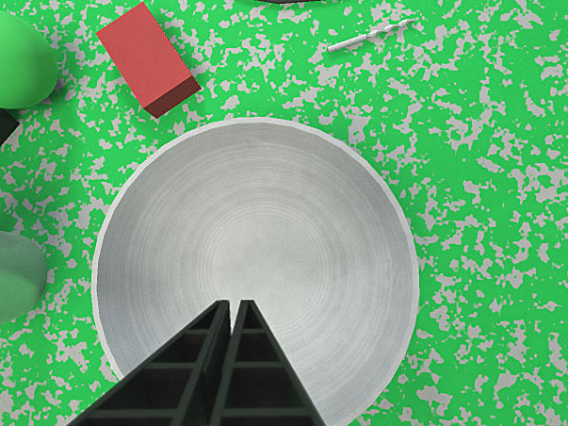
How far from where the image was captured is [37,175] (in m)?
0.237

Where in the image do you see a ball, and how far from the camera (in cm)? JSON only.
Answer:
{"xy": [18, 62], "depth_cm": 19.8}

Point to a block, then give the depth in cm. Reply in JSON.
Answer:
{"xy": [148, 60], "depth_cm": 21.7}

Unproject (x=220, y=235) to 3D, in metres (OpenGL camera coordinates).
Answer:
(-0.040, -0.014, -0.219)

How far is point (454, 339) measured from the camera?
0.206 meters

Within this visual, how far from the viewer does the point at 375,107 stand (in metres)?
0.221

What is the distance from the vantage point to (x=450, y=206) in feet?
0.697

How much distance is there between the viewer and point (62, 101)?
24.0cm

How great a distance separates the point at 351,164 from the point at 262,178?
0.195 ft

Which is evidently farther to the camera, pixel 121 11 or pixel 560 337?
pixel 121 11

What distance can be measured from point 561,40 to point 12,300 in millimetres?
370

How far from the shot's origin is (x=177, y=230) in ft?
0.689

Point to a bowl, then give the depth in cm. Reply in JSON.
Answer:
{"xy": [267, 247], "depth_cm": 21.6}

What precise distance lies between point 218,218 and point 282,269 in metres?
0.051

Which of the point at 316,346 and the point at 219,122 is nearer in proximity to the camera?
the point at 219,122

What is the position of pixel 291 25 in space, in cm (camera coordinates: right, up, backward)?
(0.5, 12.6, -23.0)

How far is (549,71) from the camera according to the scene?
0.214m

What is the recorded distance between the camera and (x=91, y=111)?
23.8cm

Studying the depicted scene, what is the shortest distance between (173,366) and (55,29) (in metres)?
0.273

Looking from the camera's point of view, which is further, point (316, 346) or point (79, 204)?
point (79, 204)
